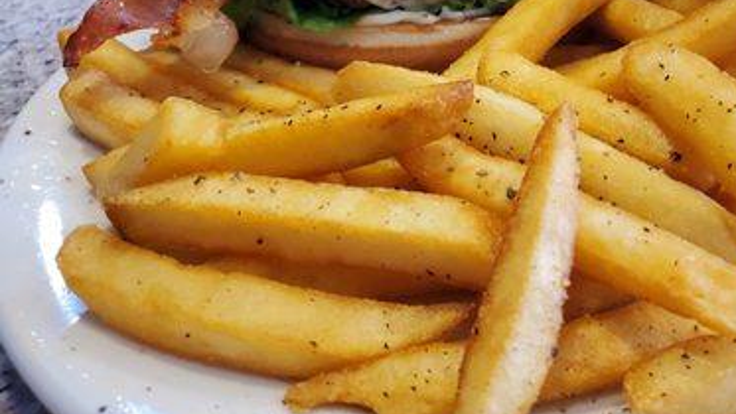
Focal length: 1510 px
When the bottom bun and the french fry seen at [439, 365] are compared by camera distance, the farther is the bottom bun.
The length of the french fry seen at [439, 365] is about 3.0 inches.
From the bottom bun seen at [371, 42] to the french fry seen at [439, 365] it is 4.8 inches.
